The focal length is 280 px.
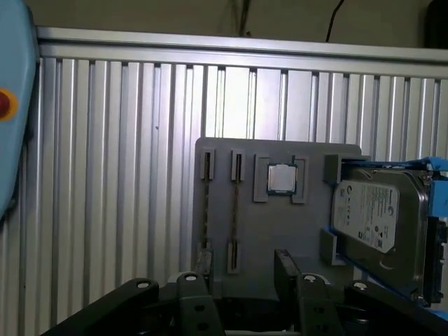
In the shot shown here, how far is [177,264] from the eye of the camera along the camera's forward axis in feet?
1.139

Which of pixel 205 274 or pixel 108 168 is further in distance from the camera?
pixel 108 168

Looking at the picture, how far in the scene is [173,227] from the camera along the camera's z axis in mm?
346

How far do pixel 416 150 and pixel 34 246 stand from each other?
500mm

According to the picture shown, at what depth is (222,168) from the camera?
33.6 cm

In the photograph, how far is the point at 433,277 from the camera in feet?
0.650

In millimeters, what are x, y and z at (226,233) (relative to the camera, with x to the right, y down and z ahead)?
(2, 77, 341)

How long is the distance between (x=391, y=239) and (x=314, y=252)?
0.128 m

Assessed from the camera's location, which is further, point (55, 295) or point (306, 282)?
point (55, 295)

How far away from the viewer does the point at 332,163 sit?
319 mm

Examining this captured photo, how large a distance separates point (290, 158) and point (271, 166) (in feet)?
0.093

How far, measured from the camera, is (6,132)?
0.306 metres

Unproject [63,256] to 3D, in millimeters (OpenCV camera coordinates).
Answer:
(-202, 107, 343)

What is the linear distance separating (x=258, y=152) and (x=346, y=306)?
245mm

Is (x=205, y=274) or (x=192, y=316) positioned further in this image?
(x=205, y=274)

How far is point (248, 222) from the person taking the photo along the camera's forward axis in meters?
0.341

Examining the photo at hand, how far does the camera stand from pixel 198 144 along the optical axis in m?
0.338
